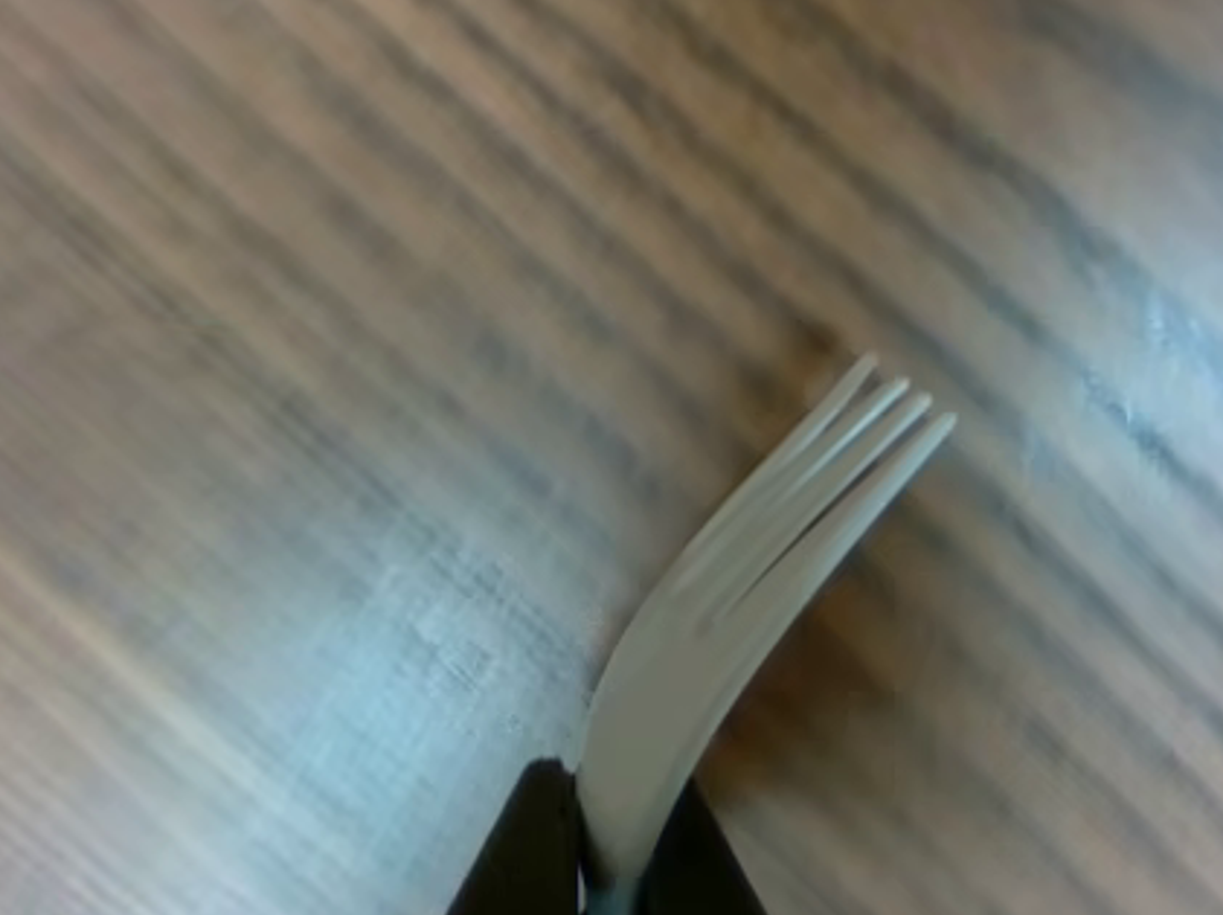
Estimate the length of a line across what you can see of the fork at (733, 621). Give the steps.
True size ≈ 5.1 cm
Edges: (593, 867), (875, 376)
Size in pixels = √((875 − 593)² + (867 − 376)²) = 566 px
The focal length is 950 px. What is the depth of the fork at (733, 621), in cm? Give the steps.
Depth = focal length × true size / size in pixels = 950 × 5.1 / 566 = 8.6 cm
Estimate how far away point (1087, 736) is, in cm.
9.5
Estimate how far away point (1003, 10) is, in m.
0.08
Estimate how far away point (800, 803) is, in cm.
10.3
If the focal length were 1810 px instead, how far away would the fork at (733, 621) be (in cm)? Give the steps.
Depth = focal length × true size / size in pixels = 1810 × 5.1 / 566 = 16.3 cm
